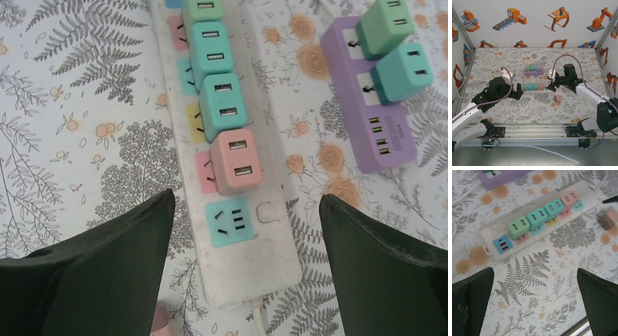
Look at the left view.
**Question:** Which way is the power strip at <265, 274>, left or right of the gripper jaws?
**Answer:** right

